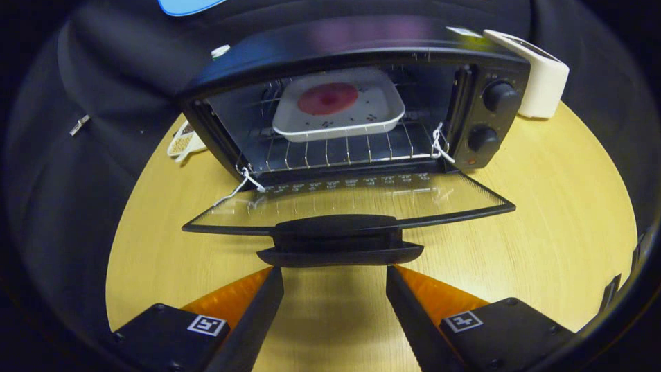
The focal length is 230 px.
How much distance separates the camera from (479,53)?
12.4cm

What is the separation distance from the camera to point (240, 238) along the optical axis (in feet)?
0.884

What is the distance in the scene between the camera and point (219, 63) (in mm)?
193

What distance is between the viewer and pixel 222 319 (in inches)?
3.15

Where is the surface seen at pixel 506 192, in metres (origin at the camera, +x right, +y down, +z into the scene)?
(0.230, 0.012, 0.233)

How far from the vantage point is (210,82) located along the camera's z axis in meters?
0.160

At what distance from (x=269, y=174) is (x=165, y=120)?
76.9 cm

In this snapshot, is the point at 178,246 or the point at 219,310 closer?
the point at 219,310

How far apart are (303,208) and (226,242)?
0.116 metres

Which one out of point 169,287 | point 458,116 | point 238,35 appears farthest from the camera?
point 238,35

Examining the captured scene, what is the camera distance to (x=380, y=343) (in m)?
0.166

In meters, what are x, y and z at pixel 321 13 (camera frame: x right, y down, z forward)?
(-0.032, -0.566, 0.467)

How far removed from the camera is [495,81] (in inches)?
5.46

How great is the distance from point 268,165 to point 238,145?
0.165ft

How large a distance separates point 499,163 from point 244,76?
0.338 m

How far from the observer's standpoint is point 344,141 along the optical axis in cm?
27.1

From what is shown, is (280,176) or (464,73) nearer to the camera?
(464,73)
